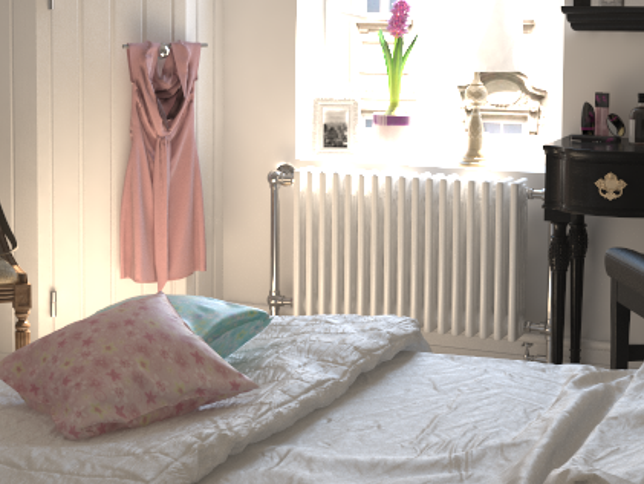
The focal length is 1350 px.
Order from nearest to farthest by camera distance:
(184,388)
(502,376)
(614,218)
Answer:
(184,388)
(502,376)
(614,218)

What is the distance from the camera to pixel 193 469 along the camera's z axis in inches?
83.4

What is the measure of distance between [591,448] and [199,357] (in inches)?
27.6

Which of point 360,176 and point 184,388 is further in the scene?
point 360,176

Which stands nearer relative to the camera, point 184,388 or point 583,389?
point 184,388

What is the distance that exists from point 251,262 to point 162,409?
2545 mm

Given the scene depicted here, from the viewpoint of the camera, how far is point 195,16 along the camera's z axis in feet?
15.2

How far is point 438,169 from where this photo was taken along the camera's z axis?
4609mm

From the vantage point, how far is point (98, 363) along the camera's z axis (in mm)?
2371

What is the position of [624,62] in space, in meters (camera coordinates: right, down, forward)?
(0.97, -0.58, 4.31)

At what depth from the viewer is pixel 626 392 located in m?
2.52

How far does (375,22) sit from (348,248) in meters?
0.87

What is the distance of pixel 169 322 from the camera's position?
2498 mm

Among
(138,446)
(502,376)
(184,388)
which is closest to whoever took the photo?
(138,446)

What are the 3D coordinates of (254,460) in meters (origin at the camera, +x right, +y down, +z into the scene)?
(-0.11, 0.36, 2.27)

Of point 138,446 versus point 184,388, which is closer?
point 138,446

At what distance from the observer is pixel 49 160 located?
176 inches

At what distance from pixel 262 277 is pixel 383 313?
0.53 metres

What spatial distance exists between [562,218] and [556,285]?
21 cm

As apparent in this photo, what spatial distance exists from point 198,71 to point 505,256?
1.24 m

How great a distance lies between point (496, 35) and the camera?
4424 mm

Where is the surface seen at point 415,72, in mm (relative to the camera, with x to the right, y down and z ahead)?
(337, -610, 4848)

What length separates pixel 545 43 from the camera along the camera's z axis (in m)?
4.65
